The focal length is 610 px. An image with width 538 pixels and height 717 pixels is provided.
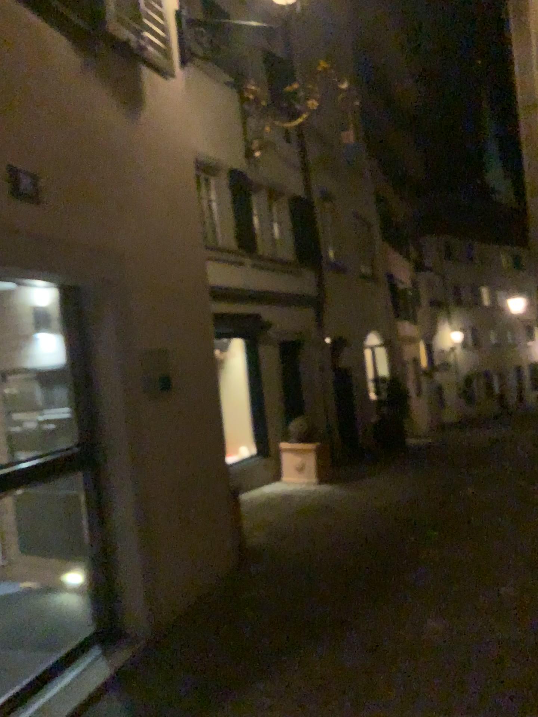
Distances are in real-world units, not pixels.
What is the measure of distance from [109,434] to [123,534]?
594 mm

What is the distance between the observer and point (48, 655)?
11.3 feet

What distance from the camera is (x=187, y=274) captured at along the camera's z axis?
4.47m

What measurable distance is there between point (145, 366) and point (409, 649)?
2192mm

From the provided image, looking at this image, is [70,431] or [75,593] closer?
[70,431]

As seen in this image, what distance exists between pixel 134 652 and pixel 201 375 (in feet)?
6.11

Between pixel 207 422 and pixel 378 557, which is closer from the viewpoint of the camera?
pixel 207 422

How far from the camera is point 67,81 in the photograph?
10.5 ft

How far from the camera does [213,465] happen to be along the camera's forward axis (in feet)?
14.6

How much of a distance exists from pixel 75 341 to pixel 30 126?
1302 mm

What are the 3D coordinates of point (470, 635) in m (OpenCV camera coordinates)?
(1.13, 1.59, 3.38)

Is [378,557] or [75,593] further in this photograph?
[378,557]

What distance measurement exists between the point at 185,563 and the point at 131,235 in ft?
6.94

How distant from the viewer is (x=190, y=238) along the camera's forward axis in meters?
4.59

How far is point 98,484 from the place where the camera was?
140 inches

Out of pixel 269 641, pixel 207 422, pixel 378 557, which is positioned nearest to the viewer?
pixel 269 641

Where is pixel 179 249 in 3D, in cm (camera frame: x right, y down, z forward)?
(-64, -73, 436)

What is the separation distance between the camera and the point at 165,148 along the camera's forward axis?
169 inches

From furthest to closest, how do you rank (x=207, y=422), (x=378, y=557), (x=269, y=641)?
1. (x=378, y=557)
2. (x=207, y=422)
3. (x=269, y=641)

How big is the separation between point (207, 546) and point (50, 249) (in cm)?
237

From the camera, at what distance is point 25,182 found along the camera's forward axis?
2807 mm

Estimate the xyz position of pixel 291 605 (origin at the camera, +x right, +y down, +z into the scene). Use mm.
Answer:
(155, 1671, 3975)

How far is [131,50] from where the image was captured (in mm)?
3922
